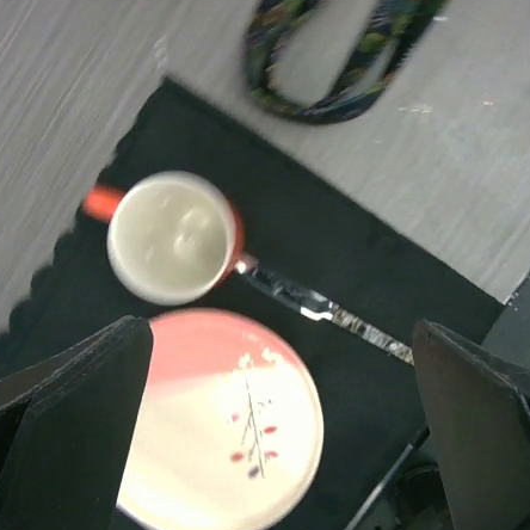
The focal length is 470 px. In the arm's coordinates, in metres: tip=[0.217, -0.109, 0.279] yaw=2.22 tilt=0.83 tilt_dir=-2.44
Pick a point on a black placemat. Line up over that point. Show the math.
Black placemat: pixel (309, 233)
Where the gripper would land: (301, 276)
Gap right in the image ~ 0.008 m
Gap up in the image ~ 0.037 m
Image right, in the arm's axes = (cos(yaw), sin(yaw)) = (cos(2.22), sin(2.22)) = (-0.605, 0.797)
Image up, in the arm's axes = (-sin(yaw), cos(yaw)) = (-0.797, -0.605)
Move = gap right * image right + gap up * image up = 0.008 * (-0.605, 0.797) + 0.037 * (-0.797, -0.605) = (-0.034, -0.016) m
Goal = tip + move = (0.217, -0.109) + (-0.034, -0.016) = (0.183, -0.125) m
Distance to move = sqrt((-0.034)**2 + (-0.016)**2) = 0.038 m
Lined up to begin with (within 0.02 m)? 0.038 >= 0.02, so no
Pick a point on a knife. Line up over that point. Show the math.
Knife: pixel (294, 295)
Where the gripper would land: (301, 276)
Gap right in the image ~ -0.006 m
Gap up in the image ~ -0.017 m
Image right, in the arm's axes = (cos(yaw), sin(yaw)) = (cos(2.22), sin(2.22)) = (-0.605, 0.797)
Image up, in the arm's axes = (-sin(yaw), cos(yaw)) = (-0.797, -0.605)
Move = gap right * image right + gap up * image up = -0.006 * (-0.605, 0.797) + (-0.017) * (-0.797, -0.605) = (0.017, 0.006) m
Goal = tip + move = (0.217, -0.109) + (0.017, 0.006) = (0.234, -0.103) m
Distance to move = sqrt(0.017**2 + 0.006**2) = 0.018 m
Lined up to begin with (within 0.02 m)? 0.018 < 0.02, so yes
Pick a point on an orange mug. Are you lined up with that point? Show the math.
Orange mug: pixel (174, 233)
Where the gripper would land: (301, 276)
Gap right in the image ~ -0.105 m
Gap up in the image ~ 0.037 m
Image right, in the arm's axes = (cos(yaw), sin(yaw)) = (cos(2.22), sin(2.22)) = (-0.605, 0.797)
Image up, in the arm's axes = (-sin(yaw), cos(yaw)) = (-0.797, -0.605)
Move = gap right * image right + gap up * image up = -0.105 * (-0.605, 0.797) + 0.037 * (-0.797, -0.605) = (0.034, -0.106) m
Goal = tip + move = (0.217, -0.109) + (0.034, -0.106) = (0.251, -0.215) m
Distance to move = sqrt(0.034**2 + (-0.106)**2) = 0.111 m
Lined up (within 0.02 m)? 0.111 >= 0.02, so no
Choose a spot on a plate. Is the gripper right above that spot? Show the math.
Plate: pixel (225, 454)
Where the gripper would land: (301, 276)
Gap right in the image ~ -0.068 m
Gap up in the image ~ -0.159 m
Image right, in the arm's axes = (cos(yaw), sin(yaw)) = (cos(2.22), sin(2.22)) = (-0.605, 0.797)
Image up, in the arm's axes = (-sin(yaw), cos(yaw)) = (-0.797, -0.605)
Move = gap right * image right + gap up * image up = -0.068 * (-0.605, 0.797) + (-0.159) * (-0.797, -0.605) = (0.168, 0.042) m
Goal = tip + move = (0.217, -0.109) + (0.168, 0.042) = (0.385, -0.067) m
Distance to move = sqrt(0.168**2 + 0.042**2) = 0.173 m
Lined up (within 0.02 m)? 0.173 >= 0.02, so no
